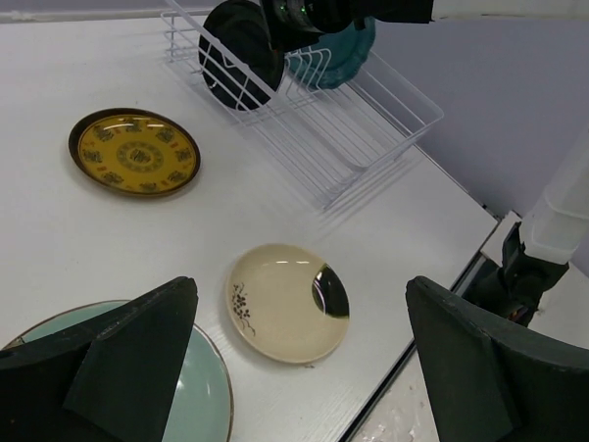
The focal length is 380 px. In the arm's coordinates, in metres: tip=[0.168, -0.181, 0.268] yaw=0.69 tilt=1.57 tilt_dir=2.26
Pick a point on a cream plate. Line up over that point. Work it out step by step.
Cream plate: pixel (287, 302)
Going straight down, the gripper lands at: (195, 428)
Gap right in the image ≈ 0.082 m
Gap up in the image ≈ 0.146 m
Image right, in the arm's axes = (cos(yaw), sin(yaw)) = (cos(0.69), sin(0.69)) = (0.771, 0.637)
Image up, in the arm's axes = (-sin(yaw), cos(yaw)) = (-0.637, 0.771)
Move = gap right × image right + gap up × image up = 0.082 × (0.771, 0.637) + 0.146 × (-0.637, 0.771) = (-0.030, 0.165) m
New position = tip + move = (0.168, -0.181) + (-0.030, 0.165) = (0.138, -0.016) m
Distance to move = √((-0.030)² + 0.165²) = 0.168 m
Already lined up (within 0.02 m)? 0.168 ≥ 0.02, so no
